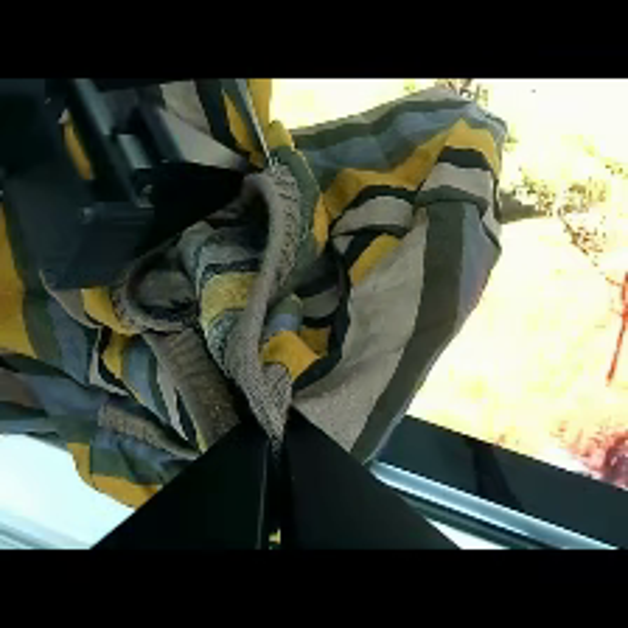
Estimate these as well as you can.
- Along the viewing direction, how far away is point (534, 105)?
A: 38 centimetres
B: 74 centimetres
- A
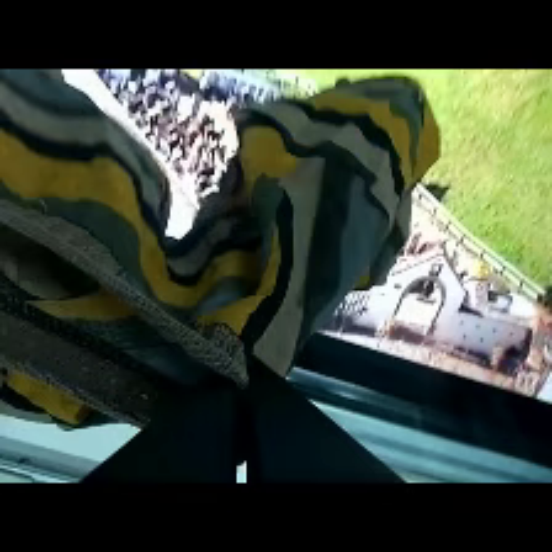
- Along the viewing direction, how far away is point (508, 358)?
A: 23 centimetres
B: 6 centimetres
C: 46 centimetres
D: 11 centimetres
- C
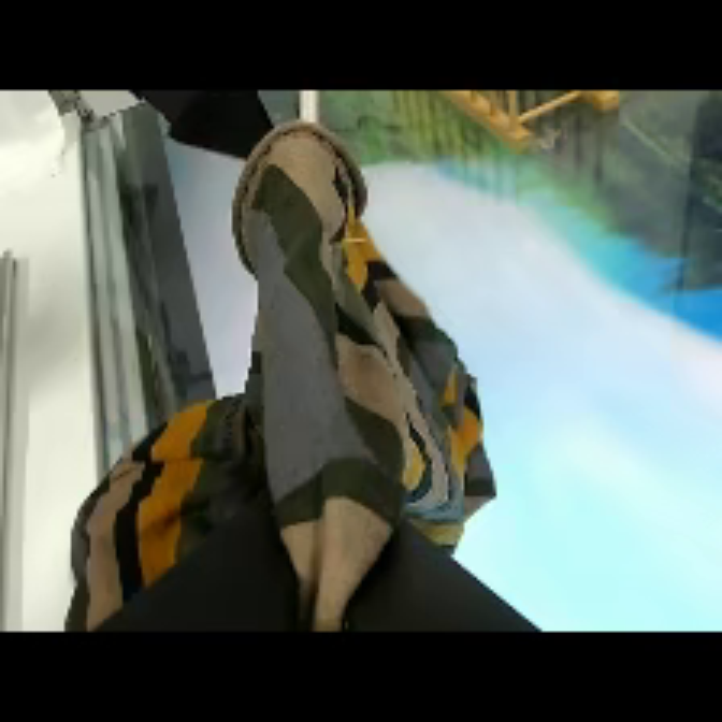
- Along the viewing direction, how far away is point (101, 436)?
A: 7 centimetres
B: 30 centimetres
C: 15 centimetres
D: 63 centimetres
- D
